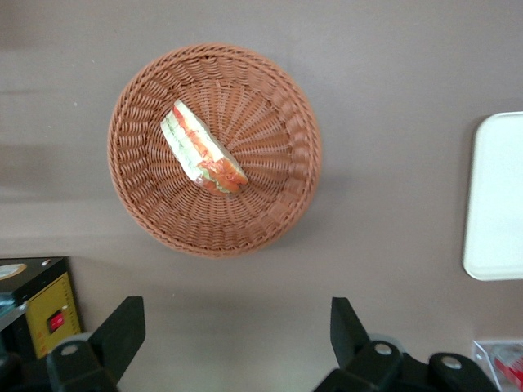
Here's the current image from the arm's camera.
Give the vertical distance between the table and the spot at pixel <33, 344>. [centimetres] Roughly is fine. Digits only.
11

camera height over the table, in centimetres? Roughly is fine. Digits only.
49

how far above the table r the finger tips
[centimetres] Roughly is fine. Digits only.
34

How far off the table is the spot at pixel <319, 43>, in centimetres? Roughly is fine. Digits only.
0

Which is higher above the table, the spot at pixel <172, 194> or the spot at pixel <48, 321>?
spot at pixel <48, 321>

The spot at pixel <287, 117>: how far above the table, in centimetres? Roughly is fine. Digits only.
2

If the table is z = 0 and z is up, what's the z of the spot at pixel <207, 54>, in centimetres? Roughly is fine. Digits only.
6

